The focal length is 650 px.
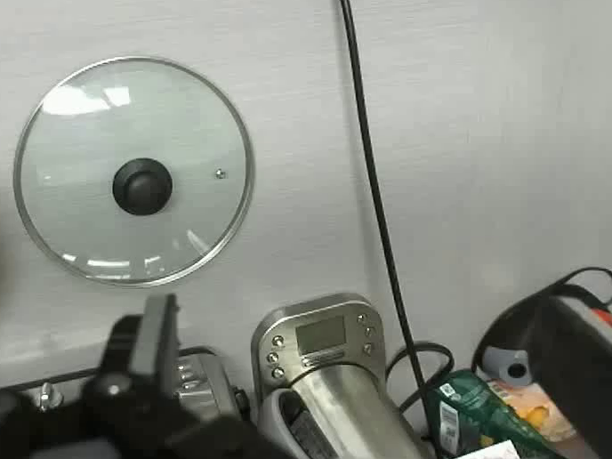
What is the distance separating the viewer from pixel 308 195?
738 millimetres

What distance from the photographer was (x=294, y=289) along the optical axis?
77.7 cm

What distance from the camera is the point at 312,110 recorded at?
702mm

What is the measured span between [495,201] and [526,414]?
0.925ft

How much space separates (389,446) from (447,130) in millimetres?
356

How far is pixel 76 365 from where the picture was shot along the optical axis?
712 mm

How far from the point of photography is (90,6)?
58.4 cm

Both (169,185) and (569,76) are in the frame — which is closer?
(169,185)

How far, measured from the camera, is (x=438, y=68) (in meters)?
0.733

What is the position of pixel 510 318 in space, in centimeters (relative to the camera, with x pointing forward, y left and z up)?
(88.9, -26.4, -11.8)

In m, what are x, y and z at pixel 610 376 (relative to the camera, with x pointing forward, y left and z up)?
(0.137, -0.060, -0.029)

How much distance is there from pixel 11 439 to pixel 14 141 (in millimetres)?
569

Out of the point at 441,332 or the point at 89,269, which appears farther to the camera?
the point at 441,332

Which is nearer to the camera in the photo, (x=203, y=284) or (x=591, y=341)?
(x=591, y=341)

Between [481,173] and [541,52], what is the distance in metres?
0.145

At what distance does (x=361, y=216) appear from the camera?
772mm

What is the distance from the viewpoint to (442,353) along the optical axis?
2.896 ft

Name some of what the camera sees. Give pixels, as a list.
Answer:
- black cord [361, 119]
